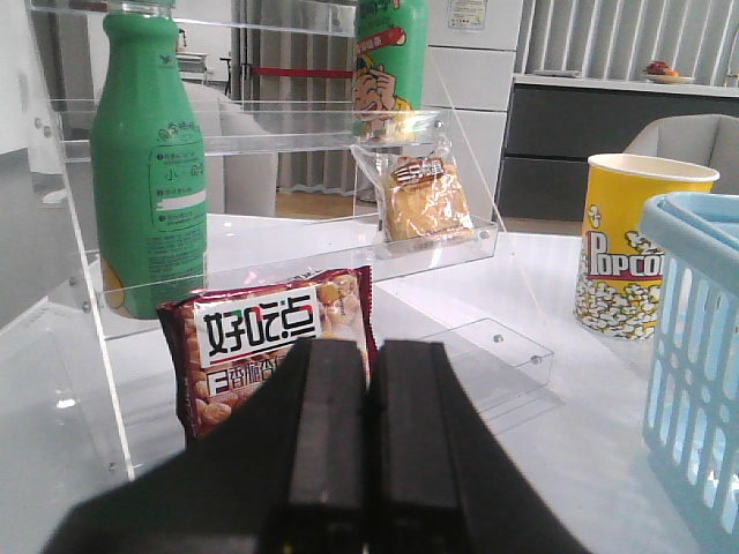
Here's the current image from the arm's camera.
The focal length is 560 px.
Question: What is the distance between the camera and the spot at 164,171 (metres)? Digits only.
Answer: 0.333

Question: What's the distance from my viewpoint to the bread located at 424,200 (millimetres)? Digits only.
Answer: 484

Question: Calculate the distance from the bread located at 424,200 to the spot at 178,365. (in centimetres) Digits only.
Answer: 24.8

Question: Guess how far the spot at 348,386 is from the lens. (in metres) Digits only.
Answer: 0.095

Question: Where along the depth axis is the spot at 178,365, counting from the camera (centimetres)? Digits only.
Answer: 32.5

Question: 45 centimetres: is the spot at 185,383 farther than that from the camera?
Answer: Nope

